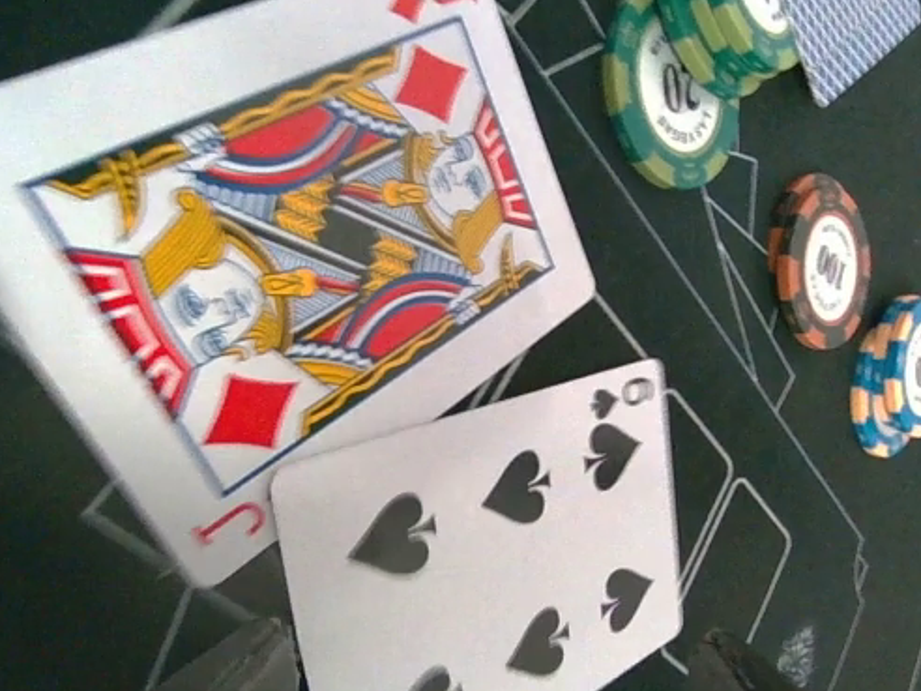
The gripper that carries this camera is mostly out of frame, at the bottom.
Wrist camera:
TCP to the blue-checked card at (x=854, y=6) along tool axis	13 cm
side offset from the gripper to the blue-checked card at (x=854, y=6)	Right 8 cm
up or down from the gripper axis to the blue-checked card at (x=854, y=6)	Up
